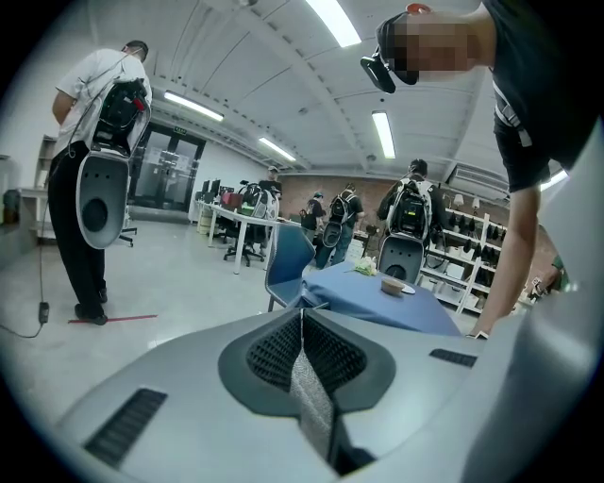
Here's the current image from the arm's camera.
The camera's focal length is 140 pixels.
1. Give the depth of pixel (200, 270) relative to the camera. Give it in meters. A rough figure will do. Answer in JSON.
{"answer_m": 1.6}
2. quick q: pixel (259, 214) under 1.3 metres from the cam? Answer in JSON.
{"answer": false}
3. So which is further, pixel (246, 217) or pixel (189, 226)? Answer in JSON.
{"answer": "pixel (189, 226)"}
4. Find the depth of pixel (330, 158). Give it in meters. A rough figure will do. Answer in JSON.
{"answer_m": 4.1}
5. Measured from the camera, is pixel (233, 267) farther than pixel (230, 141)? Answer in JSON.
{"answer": false}
